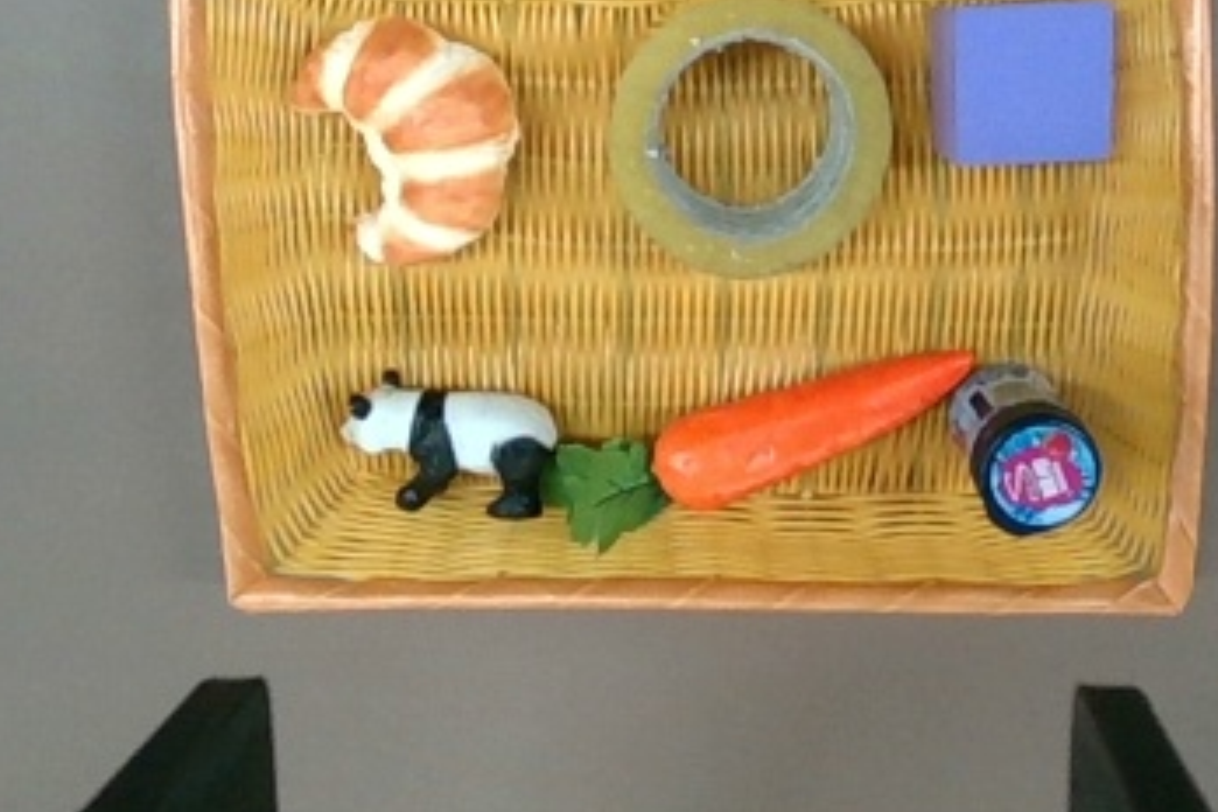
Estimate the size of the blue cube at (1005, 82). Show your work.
True size ≈ 6.9 cm
Opposite edges: (932, 82), (1114, 82)
Size in the image = 1114 - 932 = 182 px
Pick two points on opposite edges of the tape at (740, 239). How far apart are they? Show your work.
True size ≈ 10.9 cm
Opposite edges: (610, 134), (890, 134)
Size in the image = 890 - 610 = 280 px
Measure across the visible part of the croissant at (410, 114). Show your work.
True size ≈ 9.5 cm
Opposite edges: (366, 22), (470, 240)
Size in the image = √((470 - 366)² + (240 - 22)²) = 242 px
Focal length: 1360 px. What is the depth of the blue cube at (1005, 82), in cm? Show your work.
Distance from the camera = focal length · true size / size in the image = 1360 · 6.9 / 182 = 51.6 cm
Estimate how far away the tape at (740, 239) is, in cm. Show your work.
Distance from the camera = focal length · true size / size in the image = 1360 · 10.9 / 280 = 52.9 cm
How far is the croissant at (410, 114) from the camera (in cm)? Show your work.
Distance from the camera = focal length · true size / size in the image = 1360 · 9.5 / 242 = 53.4 cm
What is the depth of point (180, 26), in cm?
50.9
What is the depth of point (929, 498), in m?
0.60
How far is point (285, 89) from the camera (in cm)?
55.8
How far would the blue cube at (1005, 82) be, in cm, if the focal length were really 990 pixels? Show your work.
Distance from the camera = focal length · true size / size in the image = 990 · 6.9 / 182 = 37.5 cm
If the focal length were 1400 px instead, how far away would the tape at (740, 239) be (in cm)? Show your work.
Distance from the camera = focal length · true size / size in the image = 1400 · 10.9 / 280 = 54.5 cm
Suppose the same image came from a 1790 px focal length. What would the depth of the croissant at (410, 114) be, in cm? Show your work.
Distance from the camera = focal length · true size / size in the image = 1790 · 9.5 / 242 = 70.3 cm
